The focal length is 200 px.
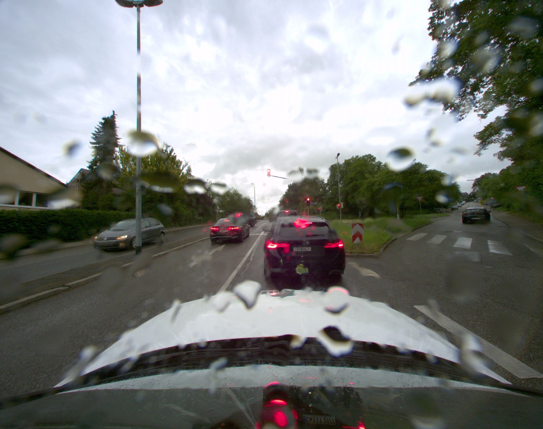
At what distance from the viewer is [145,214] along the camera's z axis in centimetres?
2303

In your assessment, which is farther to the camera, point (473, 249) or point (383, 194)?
point (383, 194)

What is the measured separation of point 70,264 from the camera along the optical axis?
723 cm

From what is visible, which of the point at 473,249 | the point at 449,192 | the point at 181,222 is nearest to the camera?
the point at 473,249

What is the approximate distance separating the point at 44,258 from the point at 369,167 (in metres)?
45.1

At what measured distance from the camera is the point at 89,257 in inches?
334

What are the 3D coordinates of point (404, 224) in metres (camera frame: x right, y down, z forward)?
(9.93, 0.85, 15.64)

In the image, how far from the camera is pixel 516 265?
17.4 ft

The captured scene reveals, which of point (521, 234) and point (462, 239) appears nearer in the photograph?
point (462, 239)

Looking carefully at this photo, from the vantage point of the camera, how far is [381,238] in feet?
30.8

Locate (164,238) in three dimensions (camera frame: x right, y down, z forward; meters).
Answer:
(-7.27, 1.61, 13.35)

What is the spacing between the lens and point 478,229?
1334 centimetres

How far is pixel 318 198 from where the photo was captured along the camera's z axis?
57.7m

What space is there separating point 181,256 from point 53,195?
73.3ft

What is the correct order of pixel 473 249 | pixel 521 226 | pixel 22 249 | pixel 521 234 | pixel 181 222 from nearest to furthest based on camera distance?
1. pixel 473 249
2. pixel 521 234
3. pixel 22 249
4. pixel 521 226
5. pixel 181 222

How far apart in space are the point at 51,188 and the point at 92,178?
20.7 ft

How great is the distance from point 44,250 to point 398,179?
2416 centimetres

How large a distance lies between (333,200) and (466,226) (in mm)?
32582

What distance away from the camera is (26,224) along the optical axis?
11781mm

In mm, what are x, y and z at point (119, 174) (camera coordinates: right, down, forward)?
(-18459, -4551, 24027)

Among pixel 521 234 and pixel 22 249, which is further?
pixel 22 249

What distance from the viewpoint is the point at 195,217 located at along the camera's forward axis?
36.7 meters

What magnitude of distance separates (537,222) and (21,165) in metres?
42.1
